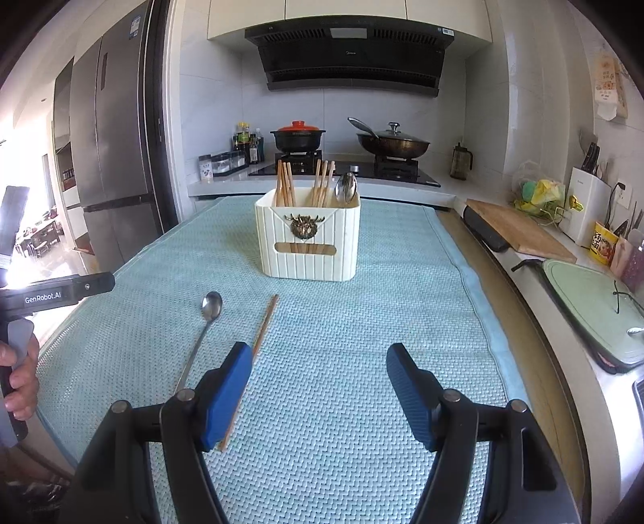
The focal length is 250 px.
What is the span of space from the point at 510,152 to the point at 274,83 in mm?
1140

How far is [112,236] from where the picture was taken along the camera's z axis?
3.417 ft

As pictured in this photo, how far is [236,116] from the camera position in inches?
43.19

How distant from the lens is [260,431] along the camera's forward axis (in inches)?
7.81

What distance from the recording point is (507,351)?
0.260 meters

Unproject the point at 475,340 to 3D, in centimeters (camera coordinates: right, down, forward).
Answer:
(21.6, 8.5, 28.4)

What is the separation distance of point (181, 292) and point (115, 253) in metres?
1.242

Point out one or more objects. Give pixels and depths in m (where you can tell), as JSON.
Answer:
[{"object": "pale green mat", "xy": [362, 363], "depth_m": 0.268}, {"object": "wooden cutting board", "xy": [519, 234], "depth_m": 0.399}, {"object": "steel spoon", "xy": [212, 306], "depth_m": 0.324}, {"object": "wooden chopstick", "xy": [262, 335], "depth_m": 0.299}, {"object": "knife block", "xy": [584, 210]}, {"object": "green board", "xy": [596, 298]}]

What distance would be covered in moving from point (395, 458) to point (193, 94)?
4.047 ft

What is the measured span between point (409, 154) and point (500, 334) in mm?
816

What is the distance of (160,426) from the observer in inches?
2.38

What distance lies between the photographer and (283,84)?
0.971m

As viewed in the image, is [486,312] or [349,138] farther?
[349,138]

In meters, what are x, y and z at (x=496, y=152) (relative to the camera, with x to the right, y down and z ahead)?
(0.714, -0.503, 0.702)

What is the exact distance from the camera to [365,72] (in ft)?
2.828

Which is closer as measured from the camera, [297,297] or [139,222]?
[297,297]

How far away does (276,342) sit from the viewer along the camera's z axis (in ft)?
0.975

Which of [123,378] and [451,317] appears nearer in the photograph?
[123,378]
